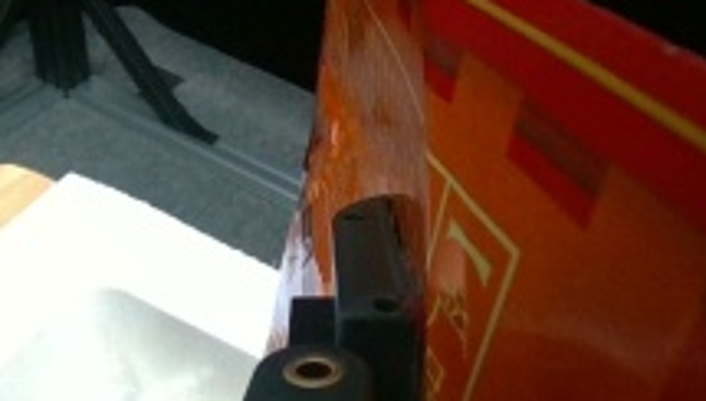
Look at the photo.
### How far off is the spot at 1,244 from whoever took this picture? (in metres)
I'd estimate 0.46 m.

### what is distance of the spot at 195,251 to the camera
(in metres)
About 0.48 m from the camera.

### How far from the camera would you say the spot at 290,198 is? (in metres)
It's roughly 1.39 m from the lens.

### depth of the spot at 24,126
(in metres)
About 1.41 m.

